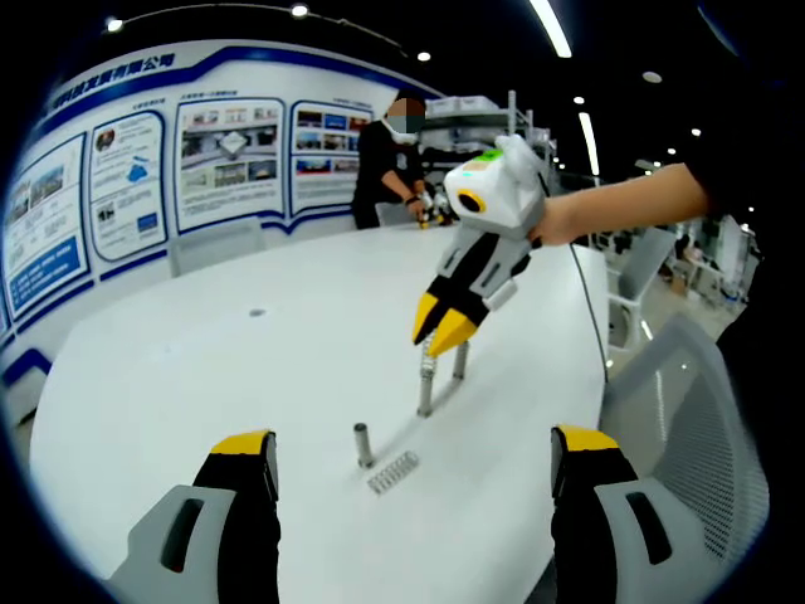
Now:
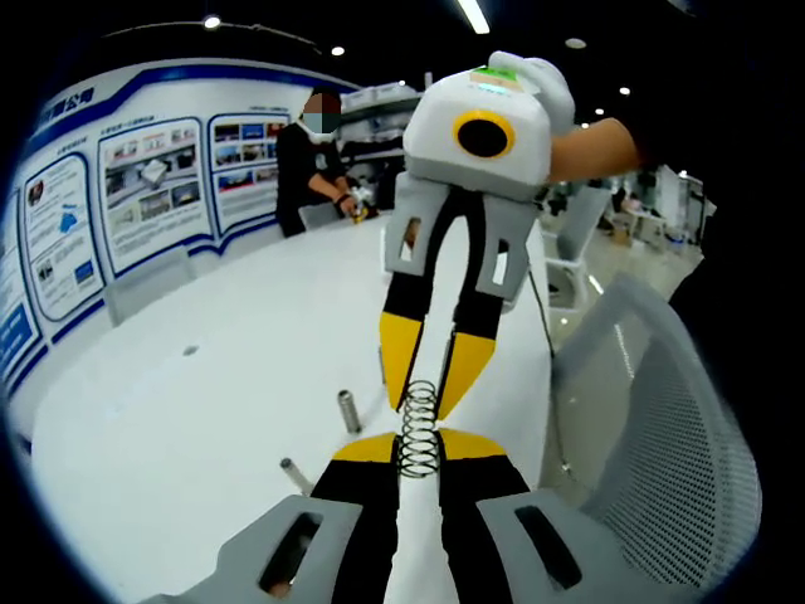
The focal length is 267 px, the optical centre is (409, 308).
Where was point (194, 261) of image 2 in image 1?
[264, 234]
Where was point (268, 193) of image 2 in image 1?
[345, 183]
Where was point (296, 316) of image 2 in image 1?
[370, 302]
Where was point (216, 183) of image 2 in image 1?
[294, 165]
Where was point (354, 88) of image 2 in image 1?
[437, 96]
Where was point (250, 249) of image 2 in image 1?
[322, 234]
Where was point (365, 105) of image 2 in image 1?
[448, 113]
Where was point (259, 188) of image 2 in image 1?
[336, 177]
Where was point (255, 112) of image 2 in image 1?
[339, 104]
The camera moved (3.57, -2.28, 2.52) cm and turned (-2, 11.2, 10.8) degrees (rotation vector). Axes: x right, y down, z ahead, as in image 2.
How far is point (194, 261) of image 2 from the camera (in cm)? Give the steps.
In image 1: (264, 234)
Lens distortion: too large to triangulate
Estimated depth ≈ 161.8 cm
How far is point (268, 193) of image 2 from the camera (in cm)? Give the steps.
In image 1: (345, 183)
Lens distortion: too large to triangulate
Estimated depth ≈ 213.0 cm
